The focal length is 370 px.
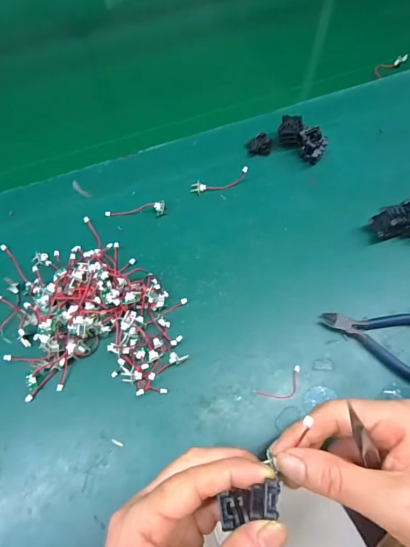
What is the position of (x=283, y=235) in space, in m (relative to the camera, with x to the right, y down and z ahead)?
(0.079, -0.038, 0.365)

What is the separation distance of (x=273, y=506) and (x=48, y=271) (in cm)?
26.9

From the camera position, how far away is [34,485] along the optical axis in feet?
0.900

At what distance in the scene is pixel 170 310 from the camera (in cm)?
32.8

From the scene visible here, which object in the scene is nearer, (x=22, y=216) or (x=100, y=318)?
(x=100, y=318)

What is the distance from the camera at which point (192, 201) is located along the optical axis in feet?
1.262

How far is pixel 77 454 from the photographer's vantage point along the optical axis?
0.284 meters

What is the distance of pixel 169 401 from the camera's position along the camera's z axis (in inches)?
11.63

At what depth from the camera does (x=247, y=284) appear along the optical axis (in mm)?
341

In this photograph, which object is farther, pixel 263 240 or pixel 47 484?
pixel 263 240

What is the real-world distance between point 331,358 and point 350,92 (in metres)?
0.341

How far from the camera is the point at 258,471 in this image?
0.210m

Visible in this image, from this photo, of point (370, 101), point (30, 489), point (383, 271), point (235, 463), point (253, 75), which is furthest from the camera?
point (253, 75)

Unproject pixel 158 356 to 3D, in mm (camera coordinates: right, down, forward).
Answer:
(-39, 70, 309)

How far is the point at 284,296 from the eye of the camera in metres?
0.336

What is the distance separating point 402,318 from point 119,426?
255mm

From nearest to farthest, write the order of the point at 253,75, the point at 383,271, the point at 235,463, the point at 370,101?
the point at 235,463 → the point at 383,271 → the point at 370,101 → the point at 253,75

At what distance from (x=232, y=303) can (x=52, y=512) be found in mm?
212

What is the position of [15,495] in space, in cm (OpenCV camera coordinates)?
(-14.1, 16.5, 27.2)

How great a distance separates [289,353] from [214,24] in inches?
20.43

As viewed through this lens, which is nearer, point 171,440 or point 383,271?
point 171,440

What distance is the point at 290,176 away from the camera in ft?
1.307

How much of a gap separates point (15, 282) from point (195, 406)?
19.9 cm
